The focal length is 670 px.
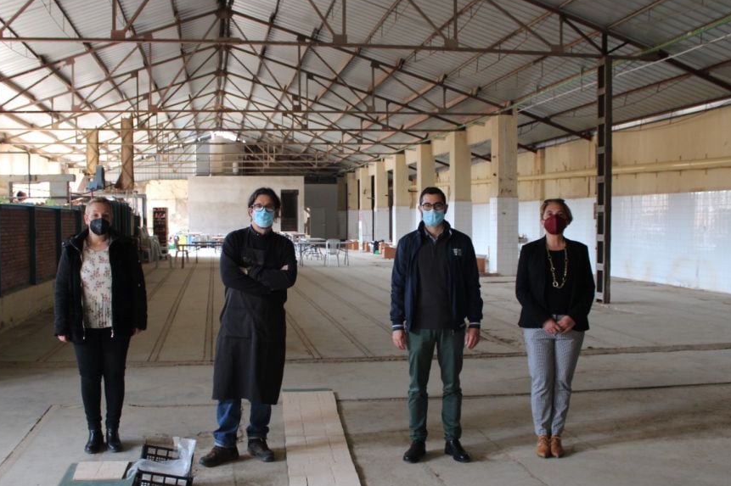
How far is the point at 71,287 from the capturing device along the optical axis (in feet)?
13.6

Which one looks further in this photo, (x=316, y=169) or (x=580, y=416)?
(x=316, y=169)

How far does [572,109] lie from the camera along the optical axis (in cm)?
1774

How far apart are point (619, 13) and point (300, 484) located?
10.8 meters

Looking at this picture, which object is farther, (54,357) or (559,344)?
(54,357)

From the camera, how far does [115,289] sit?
4196 mm

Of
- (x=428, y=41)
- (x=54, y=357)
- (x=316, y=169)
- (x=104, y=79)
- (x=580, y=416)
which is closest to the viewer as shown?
(x=580, y=416)

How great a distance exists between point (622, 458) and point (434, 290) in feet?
5.35

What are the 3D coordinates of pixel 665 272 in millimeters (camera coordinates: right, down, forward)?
(7084, 713, 16228)

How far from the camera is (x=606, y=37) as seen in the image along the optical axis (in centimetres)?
1277

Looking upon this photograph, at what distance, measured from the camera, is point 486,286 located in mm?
16089

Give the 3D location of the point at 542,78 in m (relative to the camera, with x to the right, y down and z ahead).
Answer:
(4.11, -3.81, 15.96)

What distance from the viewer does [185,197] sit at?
40.9 metres

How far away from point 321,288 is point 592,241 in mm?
8295

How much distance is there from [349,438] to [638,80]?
12515 millimetres

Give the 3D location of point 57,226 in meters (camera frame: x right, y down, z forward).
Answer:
(-5.65, -0.30, 12.15)

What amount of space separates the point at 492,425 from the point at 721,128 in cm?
1189

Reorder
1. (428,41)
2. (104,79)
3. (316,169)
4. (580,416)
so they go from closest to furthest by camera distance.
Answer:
(580,416) < (428,41) < (104,79) < (316,169)

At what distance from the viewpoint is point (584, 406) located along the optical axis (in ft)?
18.1

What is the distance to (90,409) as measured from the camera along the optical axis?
13.8ft

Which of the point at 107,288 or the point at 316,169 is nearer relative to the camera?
the point at 107,288

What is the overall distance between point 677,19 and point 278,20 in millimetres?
9815

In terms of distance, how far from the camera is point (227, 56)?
21984 millimetres
